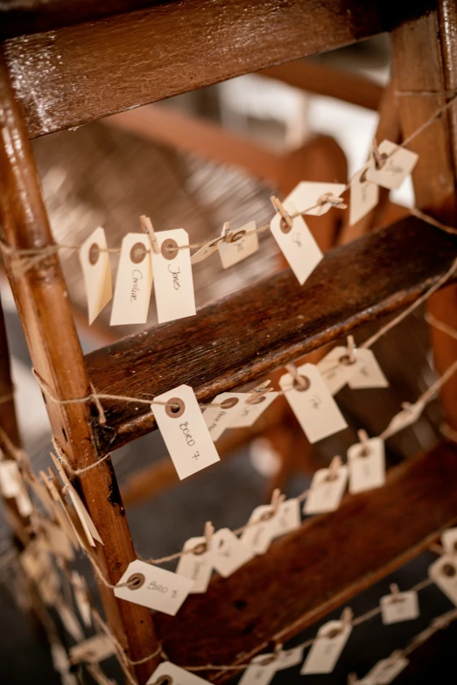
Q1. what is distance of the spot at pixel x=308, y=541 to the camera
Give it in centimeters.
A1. 100 centimeters

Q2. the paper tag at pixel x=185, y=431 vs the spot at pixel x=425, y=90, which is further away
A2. the spot at pixel x=425, y=90

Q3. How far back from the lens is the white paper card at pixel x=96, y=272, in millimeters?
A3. 697 millimeters

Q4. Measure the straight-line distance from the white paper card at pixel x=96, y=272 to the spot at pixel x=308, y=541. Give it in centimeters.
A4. 46 centimeters

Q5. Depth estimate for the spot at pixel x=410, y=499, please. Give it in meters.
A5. 1.05 meters

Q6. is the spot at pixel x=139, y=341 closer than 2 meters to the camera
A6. yes

